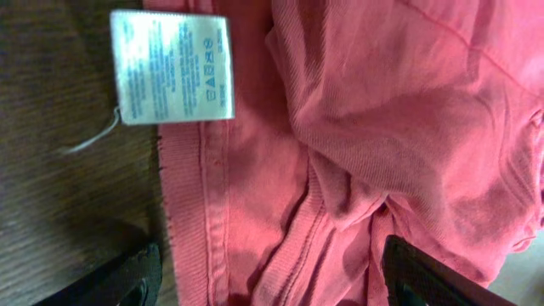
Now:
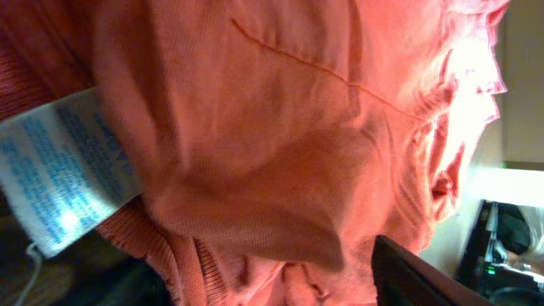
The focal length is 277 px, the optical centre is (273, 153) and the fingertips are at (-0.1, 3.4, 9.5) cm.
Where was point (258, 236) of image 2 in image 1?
[373, 160]
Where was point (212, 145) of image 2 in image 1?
[341, 79]
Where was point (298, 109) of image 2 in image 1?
[416, 64]
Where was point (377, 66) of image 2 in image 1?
[505, 34]
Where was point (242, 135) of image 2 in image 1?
[364, 77]
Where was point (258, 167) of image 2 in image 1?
[375, 106]
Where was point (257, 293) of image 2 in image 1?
[351, 225]
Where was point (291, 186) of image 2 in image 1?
[404, 127]
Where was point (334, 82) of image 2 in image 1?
[456, 42]
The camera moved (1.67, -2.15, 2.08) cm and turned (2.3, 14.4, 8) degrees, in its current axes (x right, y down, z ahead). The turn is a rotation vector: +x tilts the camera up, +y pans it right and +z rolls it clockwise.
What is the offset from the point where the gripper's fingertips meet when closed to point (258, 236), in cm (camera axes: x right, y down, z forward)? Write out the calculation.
In image 1: (373, 160)
Lens distortion: small
With the camera's turn undone = (373, 160) rotated by (-2.3, -14.4, -8) degrees = (300, 162)
Shift in y = 162 - 236 = -74 px
Pixels from centre = 162 - 153 = 9 px
Depth = (focal length × move down - pixels from centre × move ahead) / shift = (277 × (-2.15) - 9 × 2.08) / (-74) = (-595.55 - 18.72) / (-74) = -614.27 / (-74) = 8.3 cm
Right of the camera = (x - centre x) × depth / focal length = (258 - 273) × 8.3 / 277 = -0.4 cm
Down from the camera = (y - centre y) × depth / focal length = (236 - 153) × 8.3 / 277 = 2.5 cm
From the fingertips = (right, down, depth) - fingertips = (-0.4, 2.5, 8.3) - (-0.1, 3.4, 9.5) = (-0.3, -0.9, -1.2) cm
If I closed now, would that point be between the fingertips? maybe
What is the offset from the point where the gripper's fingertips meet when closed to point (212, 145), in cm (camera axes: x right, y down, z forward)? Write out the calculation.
In image 1: (341, 79)
Lens distortion: small
With the camera's turn undone = (341, 79) rotated by (-2.3, -14.4, -8) degrees = (260, 89)
Shift in y = 89 - 145 = -56 px
Pixels from centre = 89 - 153 = -64 px
Depth = (focal length × move down - pixels from centre × move ahead) / shift = (277 × (-2.15) - (-64) × 2.08) / (-56) = (-595.55 - (-133.12)) / (-56) = -462.43 / (-56) = 8.3 cm
Right of the camera = (x - centre x) × depth / focal length = (212 - 273) × 8.3 / 277 = -1.8 cm
Down from the camera = (y - centre y) × depth / focal length = (145 - 153) × 8.3 / 277 = -0.2 cm
From the fingertips = (right, down, depth) - fingertips = (-1.8, -0.2, 8.3) - (-0.1, 3.4, 9.5) = (-1.7, -3.6, -1.2) cm
If I closed now, would that point be between the fingertips? no
